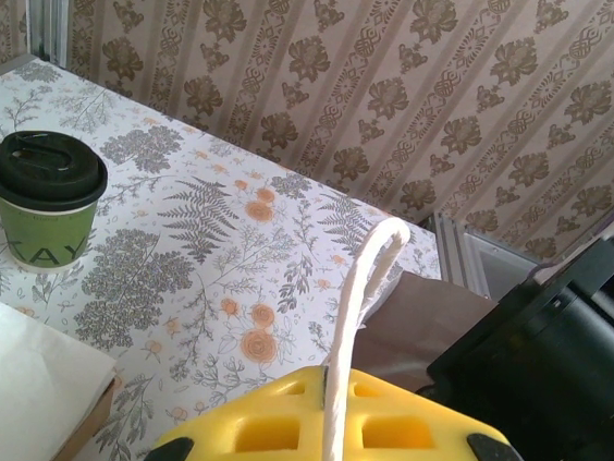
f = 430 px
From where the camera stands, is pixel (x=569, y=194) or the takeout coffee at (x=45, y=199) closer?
the takeout coffee at (x=45, y=199)
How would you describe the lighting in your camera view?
The scene is lit by soft, uneven light, with the black object on the right looking quite dark.
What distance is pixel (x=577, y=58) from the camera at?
approximately 60.8 centimetres
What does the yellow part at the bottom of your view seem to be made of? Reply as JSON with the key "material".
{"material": "plastic"}
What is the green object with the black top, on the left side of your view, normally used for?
Holding a hot drink
